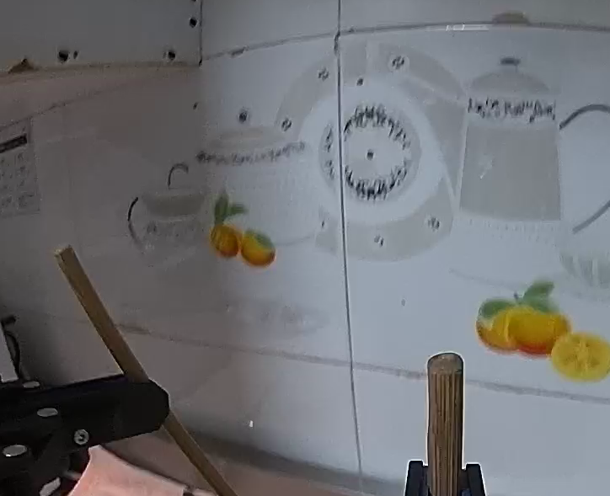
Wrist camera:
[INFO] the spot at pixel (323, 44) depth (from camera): 34.7 cm
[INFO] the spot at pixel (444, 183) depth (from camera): 32.7 cm
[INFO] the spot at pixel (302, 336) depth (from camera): 41.7 cm
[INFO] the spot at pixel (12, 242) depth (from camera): 62.7 cm
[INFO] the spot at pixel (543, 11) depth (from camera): 26.9 cm
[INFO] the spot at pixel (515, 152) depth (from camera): 29.9 cm
